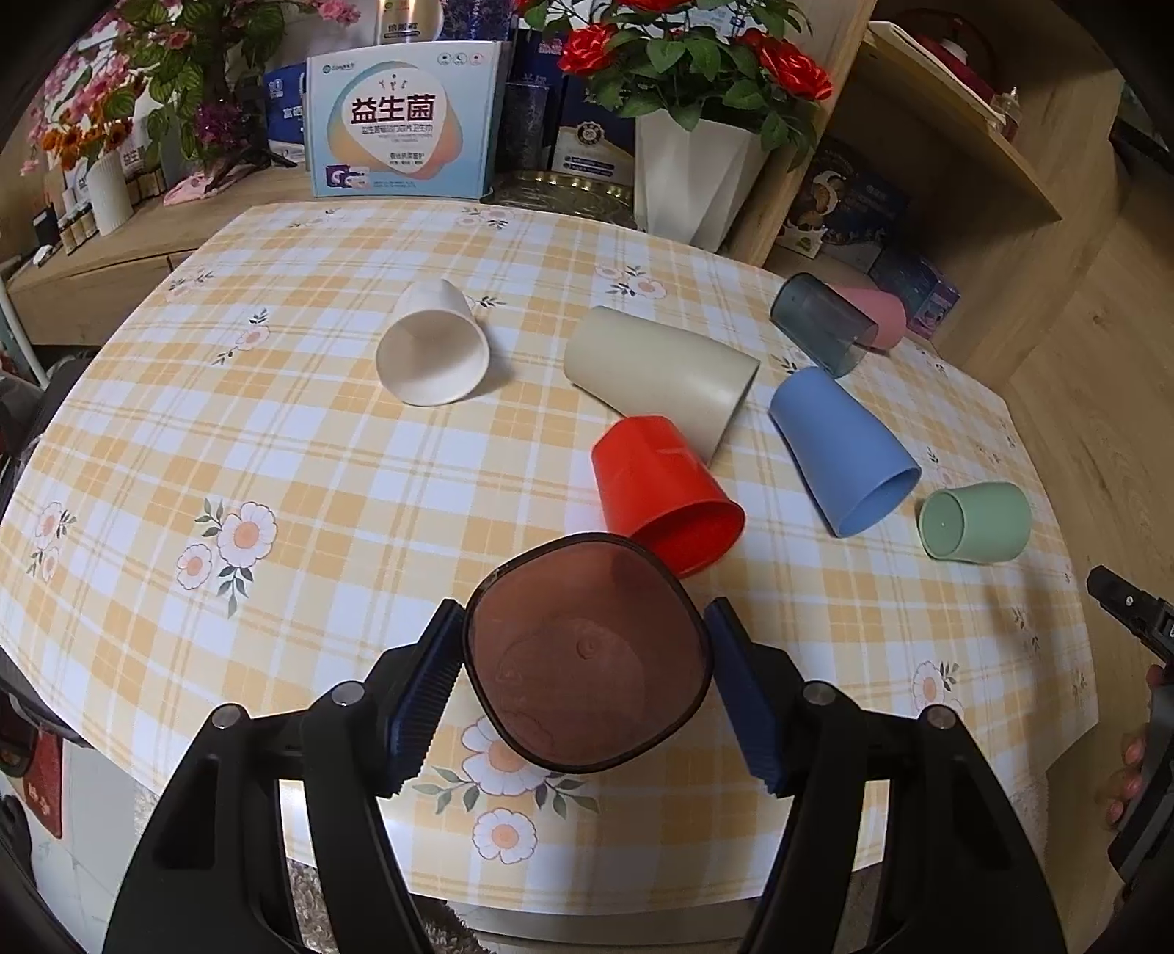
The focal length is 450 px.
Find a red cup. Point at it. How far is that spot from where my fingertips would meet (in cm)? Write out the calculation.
Where the fingertips would meet: pixel (583, 604), depth ≈ 13.1 cm
Red cup: pixel (658, 492), depth ≈ 18.8 cm
Ahead = object depth - fingertip depth = 18.8 - 13.1 = 5.7 cm
Right of the fingertips ≈ 3.1 cm
Down from the fingertips ≈ -3.3 cm
Distance = sqrt(ahead^2 + right^2 + down^2) = sqrt(5.7^2 + 3.1^2 + (-3.3)^2) = 7.3 cm
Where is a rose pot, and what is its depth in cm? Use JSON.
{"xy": [695, 180], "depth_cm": 41.5}
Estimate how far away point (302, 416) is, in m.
0.240
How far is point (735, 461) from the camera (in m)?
0.287
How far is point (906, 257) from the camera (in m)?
0.585
